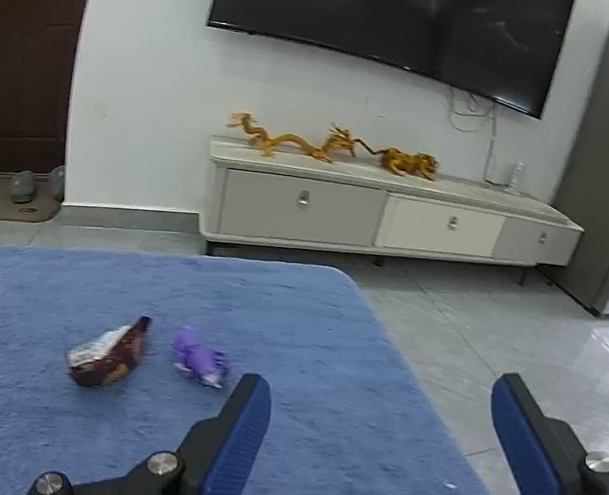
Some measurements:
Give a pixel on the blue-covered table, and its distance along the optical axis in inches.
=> [47, 457], 10 inches
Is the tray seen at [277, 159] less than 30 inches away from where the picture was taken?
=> I'd need a view that shows the tray, and this one doesn't.
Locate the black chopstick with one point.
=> I don't see a black chopstick.
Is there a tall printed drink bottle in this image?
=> no
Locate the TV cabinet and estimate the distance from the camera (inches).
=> [387, 219], 61 inches
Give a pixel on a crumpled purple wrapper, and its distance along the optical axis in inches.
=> [198, 357], 13 inches
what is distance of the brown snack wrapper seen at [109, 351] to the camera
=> 12 inches
